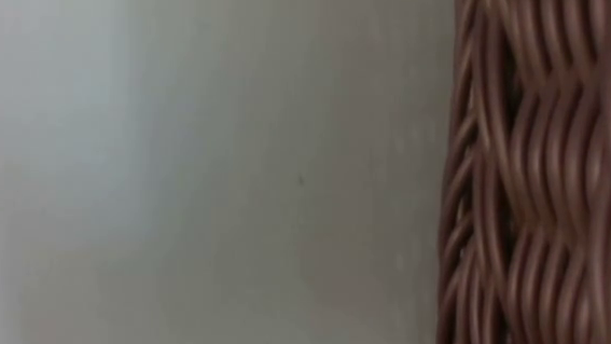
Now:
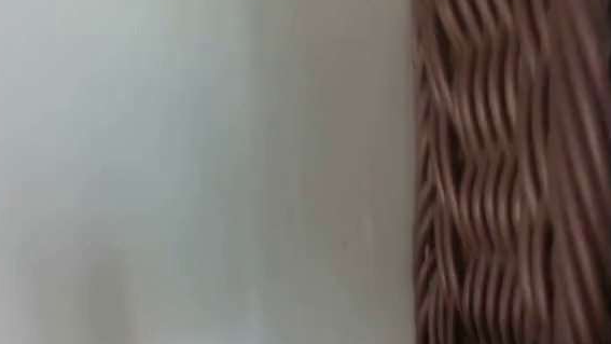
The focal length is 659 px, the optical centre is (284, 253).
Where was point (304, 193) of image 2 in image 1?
[236, 113]
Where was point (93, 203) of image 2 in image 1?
out of view
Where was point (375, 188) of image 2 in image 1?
[331, 107]
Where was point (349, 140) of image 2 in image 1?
[295, 46]
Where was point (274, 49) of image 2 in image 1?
out of view
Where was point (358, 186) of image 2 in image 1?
[308, 104]
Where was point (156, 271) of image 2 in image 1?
[38, 210]
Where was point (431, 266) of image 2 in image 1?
moved
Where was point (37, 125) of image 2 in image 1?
out of view
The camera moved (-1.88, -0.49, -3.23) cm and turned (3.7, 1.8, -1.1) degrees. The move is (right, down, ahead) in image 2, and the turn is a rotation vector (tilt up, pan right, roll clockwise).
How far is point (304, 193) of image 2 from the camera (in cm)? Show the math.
In image 1: (236, 113)
Lens distortion: small
Corrected for the turn = (236, 113) rotated by (-3.7, -1.8, 1.1) degrees = (218, 156)
Shift in x = 218 - 304 = -86 px
Pixels from centre = 218 - 284 = -66 px
Depth = (focal length * move right - pixels from centre * move ahead) / shift = (659 * (-1.88) - (-66) * (-3.23)) / (-86) = (-1238.92 - 213.18) / (-86) = -1452.1 / (-86) = 16.9 cm
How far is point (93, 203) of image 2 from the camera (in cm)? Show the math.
In image 1: out of view, so can't triangulate
Estimated depth: about 14.3 cm
